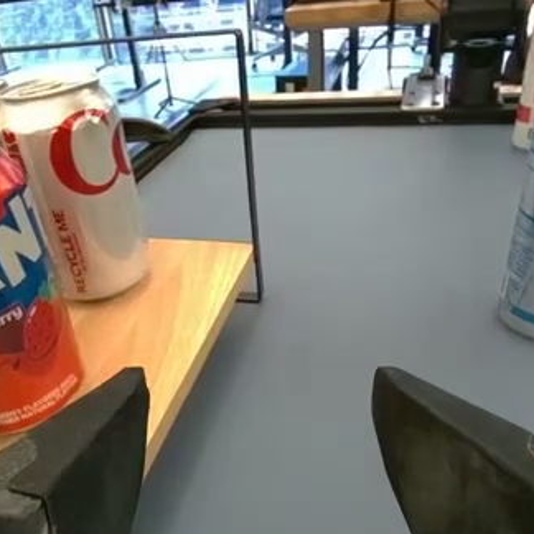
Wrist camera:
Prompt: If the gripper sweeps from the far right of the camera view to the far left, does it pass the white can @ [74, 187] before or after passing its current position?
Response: After

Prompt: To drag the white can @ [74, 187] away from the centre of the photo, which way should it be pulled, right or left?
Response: Left

